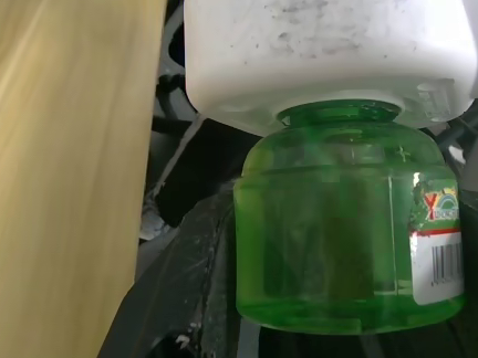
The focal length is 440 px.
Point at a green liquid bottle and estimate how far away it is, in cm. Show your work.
Location: (342, 232)
Endpoints: (344, 100), (352, 335)
Size in pixels = √((352 - 344)² + (335 - 100)²) = 235 px
Real size ≈ 3.7 cm
Depth = focal length × real size / size in pixels = 440 × 3.7 / 235 = 6.9 cm
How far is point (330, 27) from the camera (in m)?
0.07
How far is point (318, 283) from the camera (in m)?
0.07
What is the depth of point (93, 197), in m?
0.27
